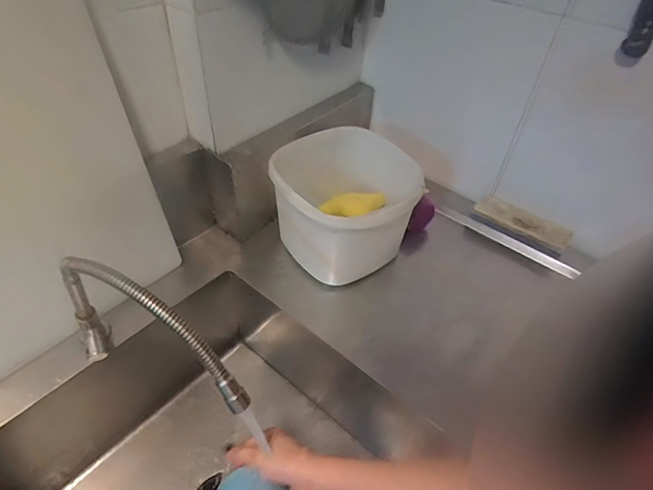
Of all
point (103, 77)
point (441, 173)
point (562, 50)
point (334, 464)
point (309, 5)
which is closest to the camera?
point (334, 464)

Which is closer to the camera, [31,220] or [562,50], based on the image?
[31,220]

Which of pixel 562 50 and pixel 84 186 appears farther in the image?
pixel 562 50

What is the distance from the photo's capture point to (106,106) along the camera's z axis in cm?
54.6

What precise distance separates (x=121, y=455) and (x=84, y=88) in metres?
0.587

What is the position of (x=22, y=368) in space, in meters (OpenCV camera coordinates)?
(-0.404, 0.164, 0.560)

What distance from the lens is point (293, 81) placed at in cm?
74.6

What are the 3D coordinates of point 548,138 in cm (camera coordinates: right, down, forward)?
(37.5, -17.9, 71.2)

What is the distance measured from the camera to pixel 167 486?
70.0 cm

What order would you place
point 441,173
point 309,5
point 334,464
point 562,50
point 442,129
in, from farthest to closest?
point 442,129, point 441,173, point 562,50, point 309,5, point 334,464

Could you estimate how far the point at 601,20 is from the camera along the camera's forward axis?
1.952 ft

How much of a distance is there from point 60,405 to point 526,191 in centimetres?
88.5

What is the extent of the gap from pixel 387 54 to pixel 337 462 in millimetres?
926

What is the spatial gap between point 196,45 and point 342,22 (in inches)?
11.30

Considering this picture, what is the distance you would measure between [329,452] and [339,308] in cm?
28.7

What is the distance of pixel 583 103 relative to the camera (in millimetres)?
637

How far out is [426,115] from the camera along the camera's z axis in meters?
1.294

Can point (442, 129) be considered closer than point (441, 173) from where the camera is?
No

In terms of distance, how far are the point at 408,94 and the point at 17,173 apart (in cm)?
99.6

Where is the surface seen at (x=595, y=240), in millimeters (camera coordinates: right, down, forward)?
(500, -8, 784)

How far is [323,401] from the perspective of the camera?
2.575ft

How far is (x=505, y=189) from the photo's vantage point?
86.1 centimetres

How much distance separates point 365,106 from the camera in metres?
0.912
